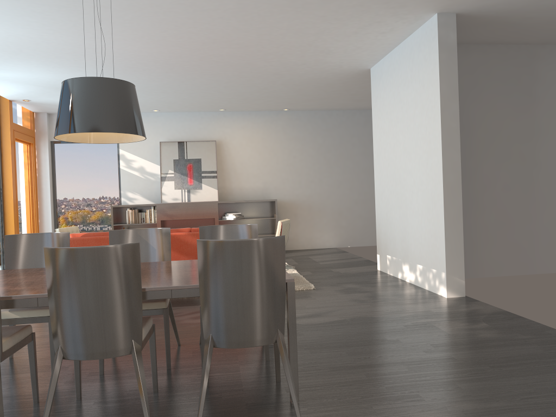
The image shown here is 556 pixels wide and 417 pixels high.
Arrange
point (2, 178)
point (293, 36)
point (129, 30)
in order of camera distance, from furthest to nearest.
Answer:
point (2, 178), point (293, 36), point (129, 30)

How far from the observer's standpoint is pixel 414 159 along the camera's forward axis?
605 cm

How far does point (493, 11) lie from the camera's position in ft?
17.5

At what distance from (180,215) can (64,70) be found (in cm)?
378

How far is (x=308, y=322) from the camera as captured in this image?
449 centimetres

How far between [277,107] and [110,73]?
403 centimetres

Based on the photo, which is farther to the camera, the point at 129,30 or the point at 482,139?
the point at 482,139

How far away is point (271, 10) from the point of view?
5045 millimetres

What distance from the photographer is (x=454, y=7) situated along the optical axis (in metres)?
5.17

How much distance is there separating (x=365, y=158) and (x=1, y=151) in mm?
7416

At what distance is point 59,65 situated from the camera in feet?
22.2

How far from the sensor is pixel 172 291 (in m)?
2.65

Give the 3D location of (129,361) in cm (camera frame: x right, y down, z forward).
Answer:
(-110, 117, 358)

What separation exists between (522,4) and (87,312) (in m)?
5.24

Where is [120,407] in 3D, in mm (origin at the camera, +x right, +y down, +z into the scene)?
(-904, 1168, 2768)

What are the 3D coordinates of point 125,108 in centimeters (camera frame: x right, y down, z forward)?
(-95, -59, 300)

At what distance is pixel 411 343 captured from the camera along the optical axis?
12.3 feet

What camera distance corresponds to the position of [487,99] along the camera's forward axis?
256 inches

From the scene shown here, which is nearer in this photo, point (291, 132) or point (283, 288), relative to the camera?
point (283, 288)

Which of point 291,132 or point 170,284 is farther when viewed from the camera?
point 291,132

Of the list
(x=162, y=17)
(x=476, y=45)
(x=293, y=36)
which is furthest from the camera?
(x=476, y=45)

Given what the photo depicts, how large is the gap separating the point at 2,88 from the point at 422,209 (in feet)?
22.5

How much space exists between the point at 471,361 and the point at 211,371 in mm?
1783
